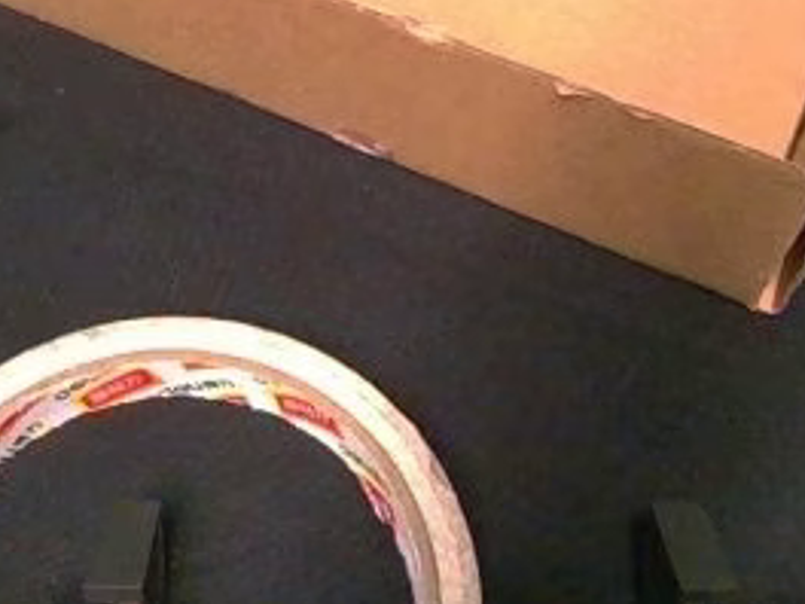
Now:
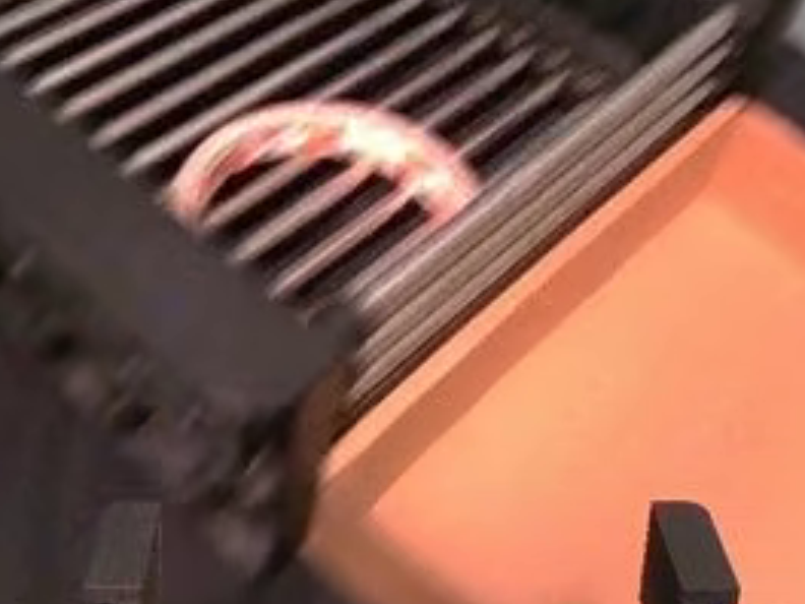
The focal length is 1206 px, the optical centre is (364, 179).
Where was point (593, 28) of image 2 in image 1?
out of view
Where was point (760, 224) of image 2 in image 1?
out of view
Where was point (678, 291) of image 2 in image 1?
out of view
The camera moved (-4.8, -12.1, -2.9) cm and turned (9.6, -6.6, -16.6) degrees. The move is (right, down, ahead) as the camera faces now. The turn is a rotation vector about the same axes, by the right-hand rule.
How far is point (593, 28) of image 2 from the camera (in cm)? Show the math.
In image 1: out of view, so can't triangulate
Estimated depth ≈ 43.9 cm
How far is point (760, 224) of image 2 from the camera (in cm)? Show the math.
In image 1: out of view, so can't triangulate
Estimated depth ≈ 40.4 cm
